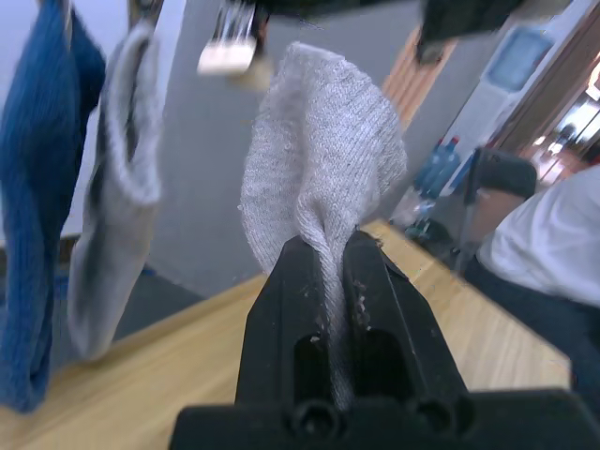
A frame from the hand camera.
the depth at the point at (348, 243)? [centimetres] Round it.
It's roughly 8 centimetres from the lens.

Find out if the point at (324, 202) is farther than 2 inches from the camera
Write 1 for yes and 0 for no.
1

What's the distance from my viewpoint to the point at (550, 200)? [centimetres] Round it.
Close to 92 centimetres.

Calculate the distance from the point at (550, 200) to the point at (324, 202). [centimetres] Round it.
They're about 105 centimetres apart.

